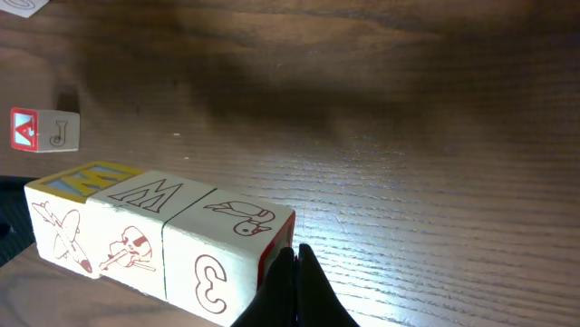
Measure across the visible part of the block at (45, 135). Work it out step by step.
Actual size ≈ 2.9 cm
Edge pixels: (45, 110), (45, 151)
Size in the image = 151 - 110 = 41 px
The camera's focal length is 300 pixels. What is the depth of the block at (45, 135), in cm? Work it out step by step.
Distance from the camera = focal length * actual size / size in the image = 300 * 2.9 / 41 = 21.2 cm
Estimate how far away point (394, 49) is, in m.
0.151
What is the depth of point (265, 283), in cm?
6.8
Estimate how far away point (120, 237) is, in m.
0.090
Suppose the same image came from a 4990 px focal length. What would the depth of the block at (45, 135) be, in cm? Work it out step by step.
Distance from the camera = focal length * actual size / size in the image = 4990 * 2.9 / 41 = 353.0 cm
